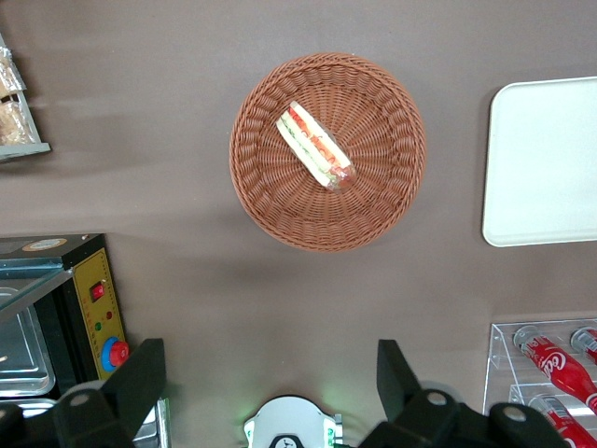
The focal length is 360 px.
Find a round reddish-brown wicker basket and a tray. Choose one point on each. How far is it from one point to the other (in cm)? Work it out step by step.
Round reddish-brown wicker basket: at (355, 98), depth: about 55.2 cm
Tray: at (542, 158), depth: about 58.5 cm
Gap in the image plane: about 32.0 cm
Depth gap = 58.5 - 55.2 = 3.3 cm
Distance = sqrt(gap in the image plane^2 + depth gap^2) = sqrt(32.0^2 + 3.3^2) = 32.2 cm
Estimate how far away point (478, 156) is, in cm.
58.7
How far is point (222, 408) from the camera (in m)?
0.741
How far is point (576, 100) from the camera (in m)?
0.559
